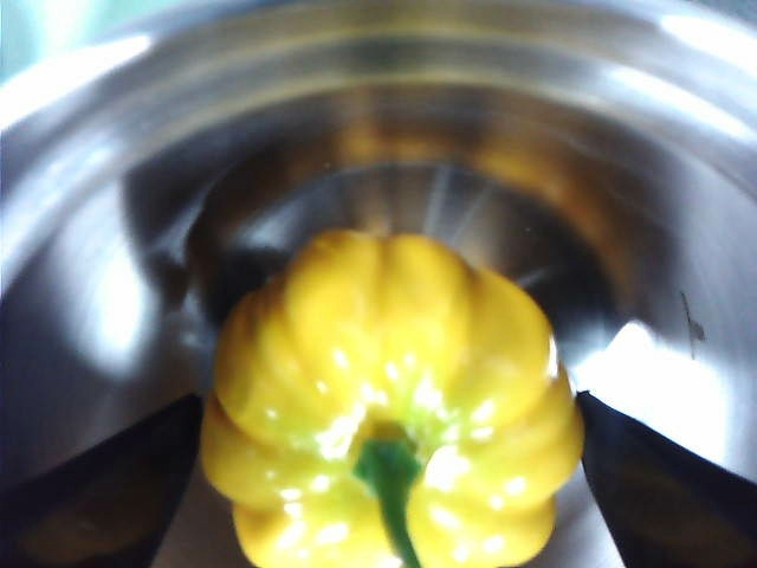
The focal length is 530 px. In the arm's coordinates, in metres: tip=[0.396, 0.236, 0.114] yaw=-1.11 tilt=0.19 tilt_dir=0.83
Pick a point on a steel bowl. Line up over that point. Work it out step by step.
Steel bowl: at (569, 141)
Going straight down, the gripper lands at: (392, 410)
Offset right in the image ≈ 0.042 m
Offset up in the image ≈ 0.063 m
Image right, in the arm's axes = (cos(yaw), sin(yaw)) = (cos(-1.11), sin(-1.11)) = (0.445, -0.896)
Image up, in the arm's axes = (-sin(yaw), cos(yaw)) = (0.896, 0.445)
Move = offset right · image right + offset up · image up = 0.042 · (0.445, -0.896) + 0.063 · (0.896, 0.445) = (0.075, -0.010) m
New position = tip + move = (0.396, 0.236) + (0.075, -0.010) = (0.471, 0.226) m
Length of the move = √(0.075² + (-0.010)²) = 0.076 m
Lined up to begin with (within 0.02 m)? 0.076 ≥ 0.02, so no
